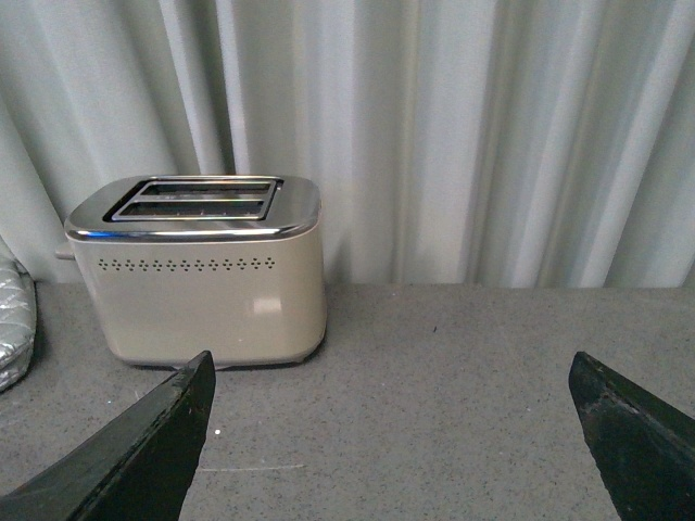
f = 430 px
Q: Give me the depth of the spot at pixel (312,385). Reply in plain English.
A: 476 mm.
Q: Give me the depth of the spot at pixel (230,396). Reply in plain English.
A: 463 mm.
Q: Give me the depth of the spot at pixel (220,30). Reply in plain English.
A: 494 mm.
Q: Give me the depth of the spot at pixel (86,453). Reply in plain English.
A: 67 mm.
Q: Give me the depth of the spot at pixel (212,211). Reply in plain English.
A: 438 mm.
